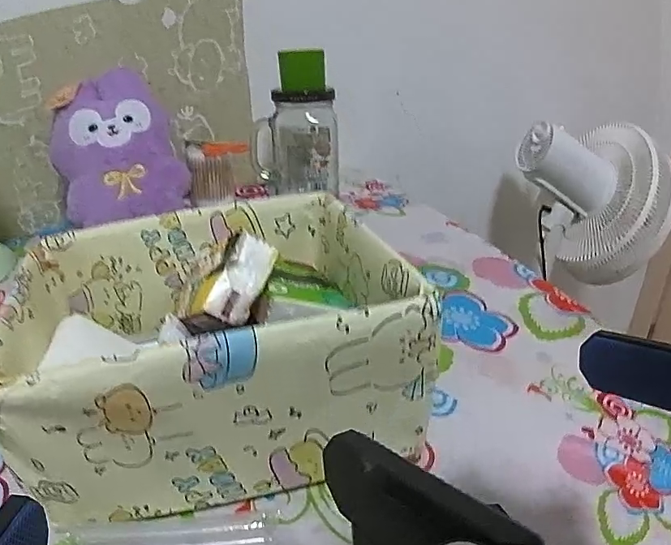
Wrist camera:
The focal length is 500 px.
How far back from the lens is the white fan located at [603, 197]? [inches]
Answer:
Approximately 28.0 inches.
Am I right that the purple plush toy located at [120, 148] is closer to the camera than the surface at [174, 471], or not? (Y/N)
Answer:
N.
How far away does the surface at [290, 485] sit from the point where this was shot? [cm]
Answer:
Approximately 21.8 centimeters.
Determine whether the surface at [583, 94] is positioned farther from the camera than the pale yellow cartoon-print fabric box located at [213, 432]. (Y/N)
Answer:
Y.
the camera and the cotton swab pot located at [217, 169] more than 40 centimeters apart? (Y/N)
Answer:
Y.
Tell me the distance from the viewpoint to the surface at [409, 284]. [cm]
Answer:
Approximately 22.2 centimeters.
